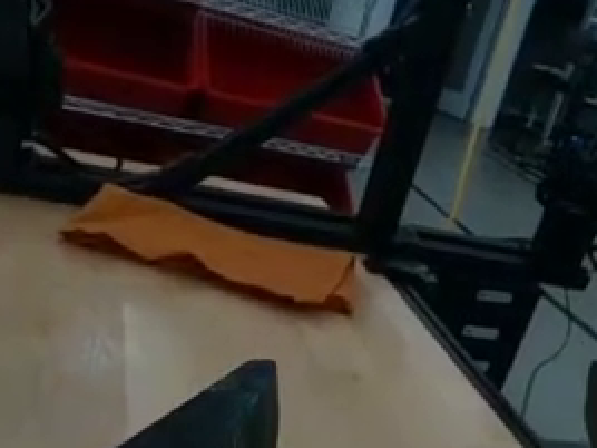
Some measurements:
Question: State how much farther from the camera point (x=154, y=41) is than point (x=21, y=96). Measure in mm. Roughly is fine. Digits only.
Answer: 1453

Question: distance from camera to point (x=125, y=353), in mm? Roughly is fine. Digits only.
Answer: 444

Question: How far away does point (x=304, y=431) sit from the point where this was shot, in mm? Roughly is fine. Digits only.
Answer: 409

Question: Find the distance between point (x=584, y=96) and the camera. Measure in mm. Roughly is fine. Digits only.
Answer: 4523

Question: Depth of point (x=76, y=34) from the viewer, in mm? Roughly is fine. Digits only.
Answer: 2010

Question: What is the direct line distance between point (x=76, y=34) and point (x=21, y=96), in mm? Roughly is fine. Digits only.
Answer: 1470

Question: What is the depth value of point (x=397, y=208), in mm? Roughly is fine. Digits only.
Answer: 738

